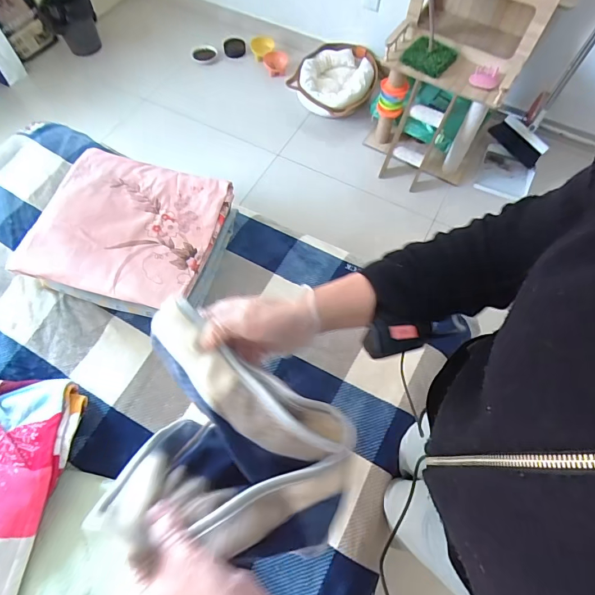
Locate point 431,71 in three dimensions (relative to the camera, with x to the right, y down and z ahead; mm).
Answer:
(494, -833, 1460)

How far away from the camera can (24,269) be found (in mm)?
870

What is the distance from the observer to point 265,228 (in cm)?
108.3

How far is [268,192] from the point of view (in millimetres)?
1682

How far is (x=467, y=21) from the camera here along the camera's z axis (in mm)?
1773

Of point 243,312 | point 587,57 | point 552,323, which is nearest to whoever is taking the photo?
point 552,323

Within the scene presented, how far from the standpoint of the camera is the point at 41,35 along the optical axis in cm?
174.2

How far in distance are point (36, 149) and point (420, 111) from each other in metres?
1.34

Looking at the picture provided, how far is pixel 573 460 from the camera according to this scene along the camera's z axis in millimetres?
181

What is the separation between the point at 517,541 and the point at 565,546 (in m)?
0.03

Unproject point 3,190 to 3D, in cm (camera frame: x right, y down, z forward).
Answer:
(-82.2, -29.9, 109.8)

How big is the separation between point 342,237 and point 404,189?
338mm

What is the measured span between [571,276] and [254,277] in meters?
0.86

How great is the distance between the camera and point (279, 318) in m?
0.38

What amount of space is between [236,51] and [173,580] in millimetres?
2178

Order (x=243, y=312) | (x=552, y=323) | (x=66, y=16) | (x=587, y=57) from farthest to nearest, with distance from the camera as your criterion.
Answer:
(x=66, y=16) > (x=587, y=57) > (x=243, y=312) > (x=552, y=323)

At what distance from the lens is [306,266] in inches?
40.38

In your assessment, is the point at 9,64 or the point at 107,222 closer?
the point at 107,222

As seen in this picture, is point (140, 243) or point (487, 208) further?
point (487, 208)

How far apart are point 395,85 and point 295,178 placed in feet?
1.76

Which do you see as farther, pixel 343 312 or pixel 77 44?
pixel 77 44

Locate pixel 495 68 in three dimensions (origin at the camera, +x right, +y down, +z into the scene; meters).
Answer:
(0.735, -0.853, 1.476)

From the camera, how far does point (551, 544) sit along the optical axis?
0.17 m
